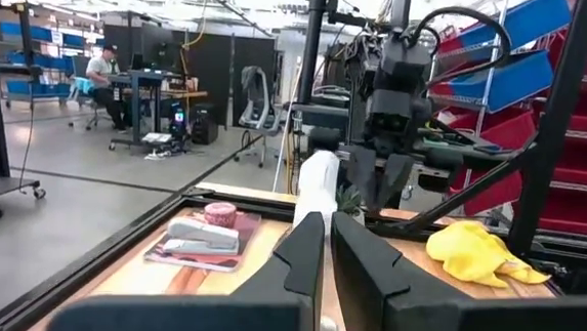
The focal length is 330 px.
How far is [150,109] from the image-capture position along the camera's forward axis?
4628mm

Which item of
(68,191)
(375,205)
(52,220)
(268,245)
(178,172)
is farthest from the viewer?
(178,172)

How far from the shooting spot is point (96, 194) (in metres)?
3.029

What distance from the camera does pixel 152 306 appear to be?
3.5 cm

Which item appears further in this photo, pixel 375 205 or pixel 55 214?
pixel 55 214

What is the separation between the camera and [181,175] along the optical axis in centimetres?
370.3

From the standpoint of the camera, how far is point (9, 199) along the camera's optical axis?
9.035 feet

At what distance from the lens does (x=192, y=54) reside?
497.4 centimetres

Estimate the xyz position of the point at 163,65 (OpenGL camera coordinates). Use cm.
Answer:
(-180.4, 139.4, -461.8)

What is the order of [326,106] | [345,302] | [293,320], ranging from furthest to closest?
[326,106] > [345,302] > [293,320]

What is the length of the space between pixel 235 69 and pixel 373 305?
5.280 meters

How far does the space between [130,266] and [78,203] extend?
2.772m

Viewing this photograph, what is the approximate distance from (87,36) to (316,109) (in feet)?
16.364

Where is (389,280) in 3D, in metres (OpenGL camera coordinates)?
(0.018, -0.022, -0.063)

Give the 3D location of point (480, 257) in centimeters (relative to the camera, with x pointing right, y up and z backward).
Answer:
(32.9, -16.2, -57.2)

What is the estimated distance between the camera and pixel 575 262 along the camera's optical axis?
2.145 ft

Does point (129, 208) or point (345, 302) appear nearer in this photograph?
point (345, 302)

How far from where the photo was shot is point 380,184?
1.284 ft

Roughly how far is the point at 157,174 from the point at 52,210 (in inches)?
43.82

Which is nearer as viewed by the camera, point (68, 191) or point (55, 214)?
point (55, 214)

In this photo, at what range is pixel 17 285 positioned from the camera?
1.768m

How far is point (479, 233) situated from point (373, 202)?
0.361 meters

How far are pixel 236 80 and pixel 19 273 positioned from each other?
379.5 centimetres
